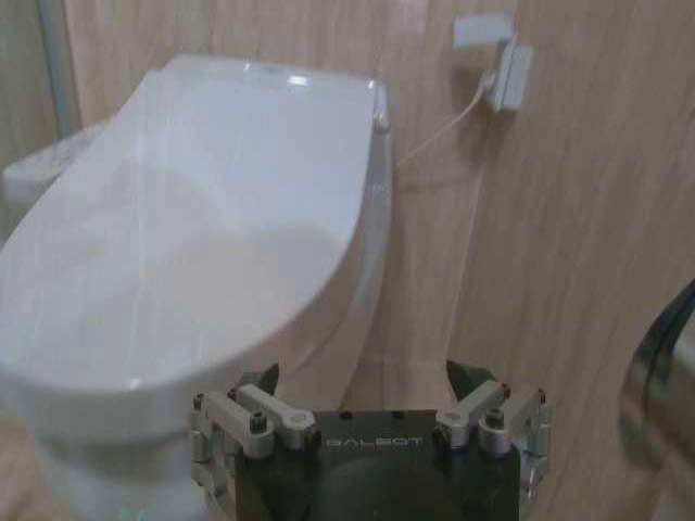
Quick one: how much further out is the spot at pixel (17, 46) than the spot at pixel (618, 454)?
376 millimeters.
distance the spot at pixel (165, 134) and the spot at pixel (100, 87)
526 millimeters.
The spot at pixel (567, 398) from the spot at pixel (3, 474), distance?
976 millimeters.
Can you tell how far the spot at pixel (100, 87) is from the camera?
848 millimeters.
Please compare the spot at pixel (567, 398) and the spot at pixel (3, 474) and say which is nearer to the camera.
The spot at pixel (567, 398).
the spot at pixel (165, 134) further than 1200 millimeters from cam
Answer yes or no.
No.
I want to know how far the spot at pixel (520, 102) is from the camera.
715 millimeters.
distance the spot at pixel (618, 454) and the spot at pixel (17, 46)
1246 millimeters.
